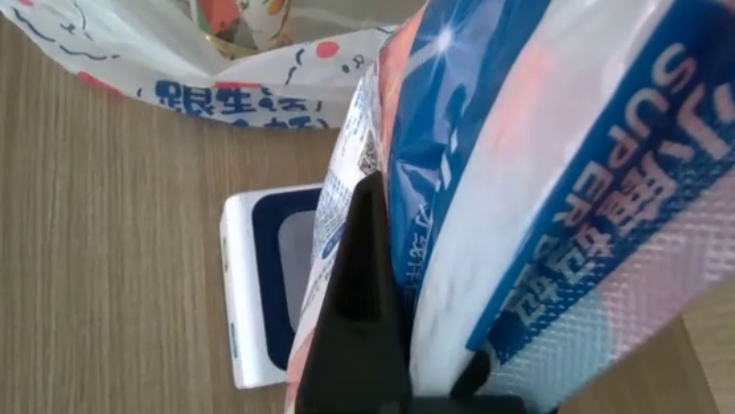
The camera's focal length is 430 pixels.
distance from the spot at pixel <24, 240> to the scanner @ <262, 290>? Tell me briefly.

Estimated: 14.1 cm.

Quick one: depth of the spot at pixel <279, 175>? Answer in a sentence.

The depth is 28.0 cm.

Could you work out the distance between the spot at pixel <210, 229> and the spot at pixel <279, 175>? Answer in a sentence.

It's about 5.6 cm.

